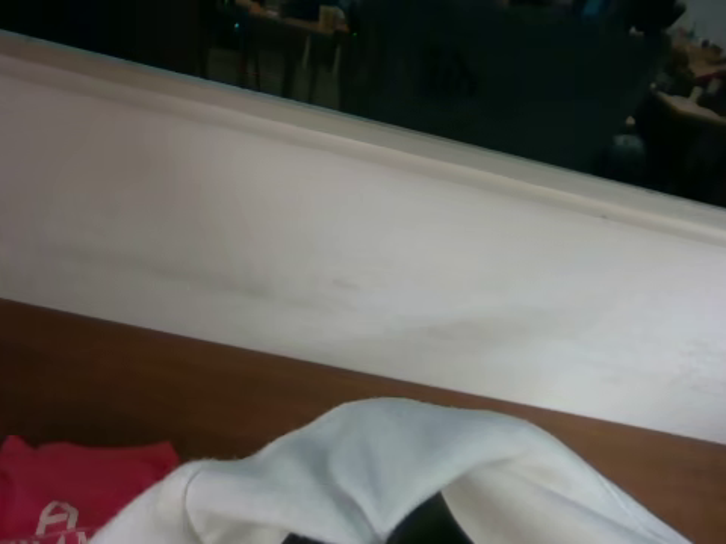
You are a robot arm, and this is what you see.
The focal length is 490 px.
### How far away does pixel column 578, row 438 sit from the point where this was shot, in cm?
78.2 cm.

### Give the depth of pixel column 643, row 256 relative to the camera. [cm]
60.4 cm.

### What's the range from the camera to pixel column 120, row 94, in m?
0.535 m.

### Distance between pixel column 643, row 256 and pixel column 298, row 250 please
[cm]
44.3 cm.

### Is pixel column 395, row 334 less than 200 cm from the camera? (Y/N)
Y.

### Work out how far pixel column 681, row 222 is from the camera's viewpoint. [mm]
552 mm.

